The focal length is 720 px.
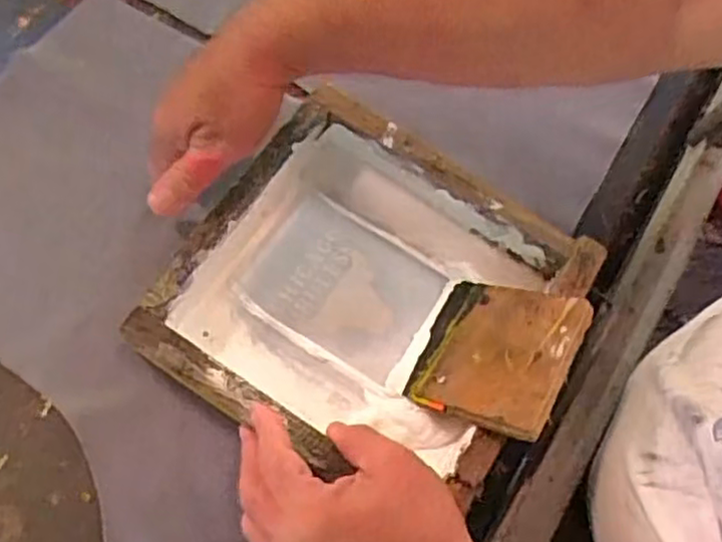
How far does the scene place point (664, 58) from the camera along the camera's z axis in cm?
39.6

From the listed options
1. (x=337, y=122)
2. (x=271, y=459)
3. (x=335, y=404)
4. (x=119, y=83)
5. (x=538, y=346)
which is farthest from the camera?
(x=119, y=83)

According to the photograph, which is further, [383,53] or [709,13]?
[383,53]

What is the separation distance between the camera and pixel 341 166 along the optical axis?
22.57 inches

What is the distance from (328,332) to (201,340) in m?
0.093

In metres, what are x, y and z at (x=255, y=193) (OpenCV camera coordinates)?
(-0.078, -0.057, 0.529)

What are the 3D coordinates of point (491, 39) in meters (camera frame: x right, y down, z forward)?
(0.074, -0.131, 0.405)

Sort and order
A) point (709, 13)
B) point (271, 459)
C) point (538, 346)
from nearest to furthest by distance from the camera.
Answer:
point (709, 13)
point (271, 459)
point (538, 346)

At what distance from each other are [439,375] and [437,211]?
0.466 feet

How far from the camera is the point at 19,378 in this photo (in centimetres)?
50.5

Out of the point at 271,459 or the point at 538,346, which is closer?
the point at 271,459

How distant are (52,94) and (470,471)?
0.459 metres

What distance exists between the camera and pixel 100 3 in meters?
0.647

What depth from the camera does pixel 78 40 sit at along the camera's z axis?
629 millimetres

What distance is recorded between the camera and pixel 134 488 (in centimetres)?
47.8

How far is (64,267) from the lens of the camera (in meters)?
0.541

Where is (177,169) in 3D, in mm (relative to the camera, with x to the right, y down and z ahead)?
(-116, -65, 454)

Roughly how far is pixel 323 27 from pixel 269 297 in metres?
0.206

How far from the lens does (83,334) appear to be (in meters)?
0.519

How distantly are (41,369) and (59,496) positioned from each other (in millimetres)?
90

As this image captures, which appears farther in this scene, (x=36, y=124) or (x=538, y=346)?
(x=36, y=124)

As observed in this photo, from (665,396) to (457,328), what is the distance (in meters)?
0.146

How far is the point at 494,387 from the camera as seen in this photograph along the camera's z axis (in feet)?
1.514
